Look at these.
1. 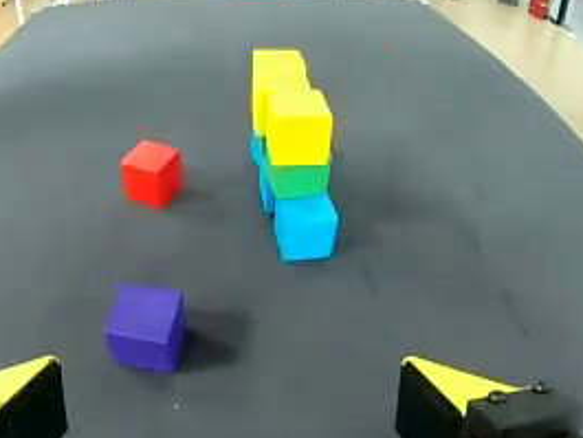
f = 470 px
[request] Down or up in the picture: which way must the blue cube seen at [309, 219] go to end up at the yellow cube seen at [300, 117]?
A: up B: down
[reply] A
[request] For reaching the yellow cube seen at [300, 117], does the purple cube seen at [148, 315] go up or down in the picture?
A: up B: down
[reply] A
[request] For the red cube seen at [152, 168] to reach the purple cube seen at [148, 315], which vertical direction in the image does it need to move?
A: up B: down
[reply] B
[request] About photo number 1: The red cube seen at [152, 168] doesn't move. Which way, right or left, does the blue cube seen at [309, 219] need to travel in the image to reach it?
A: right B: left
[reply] B
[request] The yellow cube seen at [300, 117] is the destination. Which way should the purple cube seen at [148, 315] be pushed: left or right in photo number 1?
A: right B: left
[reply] A
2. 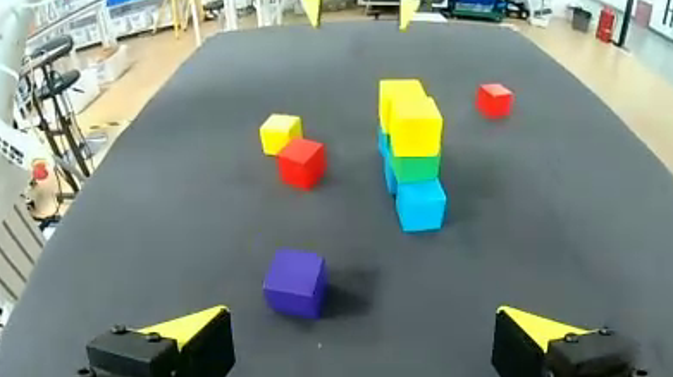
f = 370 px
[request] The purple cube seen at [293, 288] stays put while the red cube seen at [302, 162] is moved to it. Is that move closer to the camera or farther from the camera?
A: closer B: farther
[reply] A
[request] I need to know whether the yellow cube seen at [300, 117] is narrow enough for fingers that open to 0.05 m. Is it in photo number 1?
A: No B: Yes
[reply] B
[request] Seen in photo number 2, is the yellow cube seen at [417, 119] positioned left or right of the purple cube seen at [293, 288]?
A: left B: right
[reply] B
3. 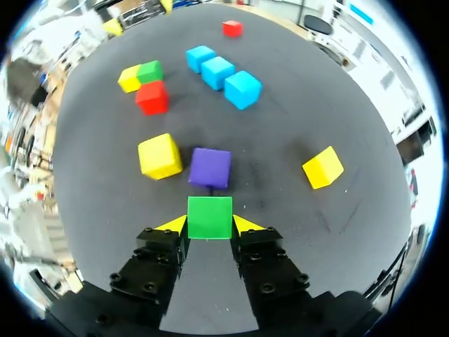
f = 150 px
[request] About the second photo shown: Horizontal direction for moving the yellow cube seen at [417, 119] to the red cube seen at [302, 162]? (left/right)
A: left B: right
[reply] A
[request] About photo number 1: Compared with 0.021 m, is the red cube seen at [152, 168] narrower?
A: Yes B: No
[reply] B
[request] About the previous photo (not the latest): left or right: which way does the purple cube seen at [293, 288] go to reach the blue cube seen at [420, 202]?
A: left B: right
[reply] B
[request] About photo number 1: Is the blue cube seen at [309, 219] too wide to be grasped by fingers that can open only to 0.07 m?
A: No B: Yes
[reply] A
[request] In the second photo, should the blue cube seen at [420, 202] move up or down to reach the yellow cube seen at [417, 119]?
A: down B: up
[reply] B
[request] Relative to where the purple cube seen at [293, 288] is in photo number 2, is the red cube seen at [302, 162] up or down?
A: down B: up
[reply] B
